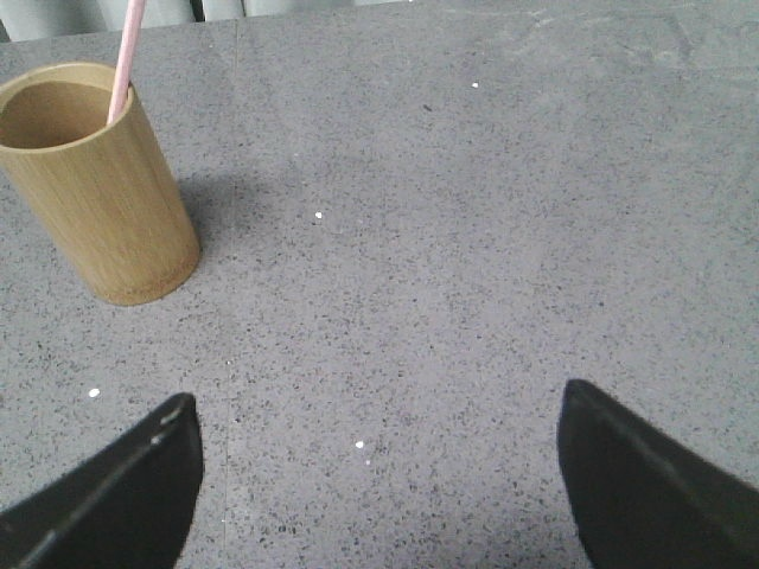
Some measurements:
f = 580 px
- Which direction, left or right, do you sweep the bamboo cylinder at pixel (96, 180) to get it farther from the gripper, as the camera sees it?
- Left
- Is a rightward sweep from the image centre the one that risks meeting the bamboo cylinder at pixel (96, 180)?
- No
